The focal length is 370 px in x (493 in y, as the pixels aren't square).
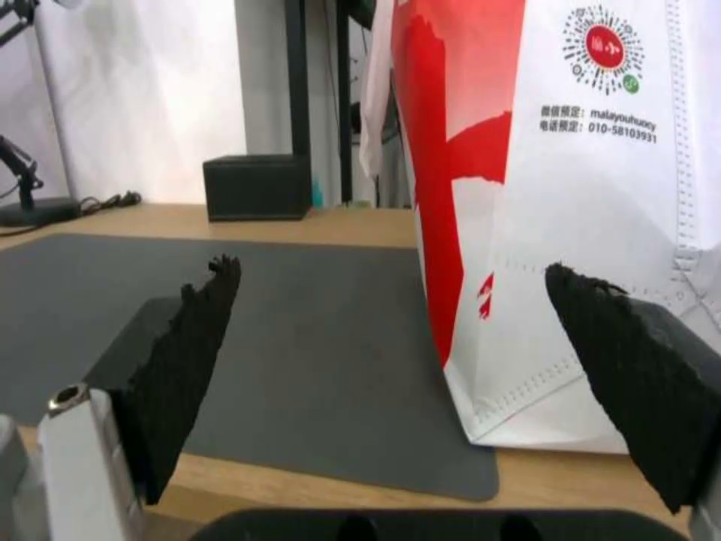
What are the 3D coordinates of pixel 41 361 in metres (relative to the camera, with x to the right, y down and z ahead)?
(-0.315, 0.069, 0.354)

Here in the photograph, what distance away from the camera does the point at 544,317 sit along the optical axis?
0.221m

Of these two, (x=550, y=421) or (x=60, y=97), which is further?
(x=60, y=97)

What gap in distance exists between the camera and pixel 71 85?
93.2cm

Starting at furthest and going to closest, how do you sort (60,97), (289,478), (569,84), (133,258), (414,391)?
1. (60,97)
2. (133,258)
3. (414,391)
4. (289,478)
5. (569,84)

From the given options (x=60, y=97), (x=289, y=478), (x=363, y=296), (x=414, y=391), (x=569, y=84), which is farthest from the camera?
(x=60, y=97)

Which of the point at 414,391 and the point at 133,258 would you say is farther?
the point at 133,258

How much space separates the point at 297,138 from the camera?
97.4 cm

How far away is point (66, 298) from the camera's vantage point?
1.538 feet

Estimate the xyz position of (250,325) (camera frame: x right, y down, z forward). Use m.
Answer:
(-0.122, 0.047, 0.397)

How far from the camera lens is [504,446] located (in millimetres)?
244

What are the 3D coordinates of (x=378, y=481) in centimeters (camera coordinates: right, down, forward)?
(1.1, 10.3, 23.3)

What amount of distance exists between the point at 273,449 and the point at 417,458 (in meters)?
0.101

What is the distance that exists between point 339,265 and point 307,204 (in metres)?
0.301

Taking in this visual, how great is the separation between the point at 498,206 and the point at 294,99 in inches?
32.84

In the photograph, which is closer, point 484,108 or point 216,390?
point 484,108

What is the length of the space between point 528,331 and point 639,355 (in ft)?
0.485

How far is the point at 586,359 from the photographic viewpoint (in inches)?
4.04

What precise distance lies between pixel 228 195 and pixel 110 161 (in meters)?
0.458

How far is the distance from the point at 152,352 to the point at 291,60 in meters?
0.959

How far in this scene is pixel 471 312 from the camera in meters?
0.237

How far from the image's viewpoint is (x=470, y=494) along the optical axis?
224mm

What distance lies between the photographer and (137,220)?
0.796 m
